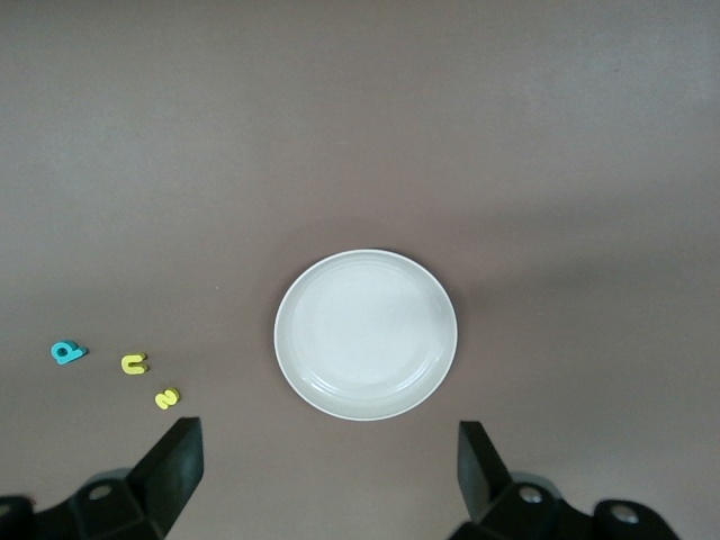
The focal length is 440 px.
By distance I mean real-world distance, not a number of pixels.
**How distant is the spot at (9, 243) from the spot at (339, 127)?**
14.6 inches.

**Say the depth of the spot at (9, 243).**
18.1 inches.

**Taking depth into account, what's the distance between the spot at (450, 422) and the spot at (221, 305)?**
11.9 inches.

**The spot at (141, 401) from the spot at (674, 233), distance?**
25.0 inches.

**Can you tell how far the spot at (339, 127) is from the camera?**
17.3 inches.

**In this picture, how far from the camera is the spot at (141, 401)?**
19.9 inches.

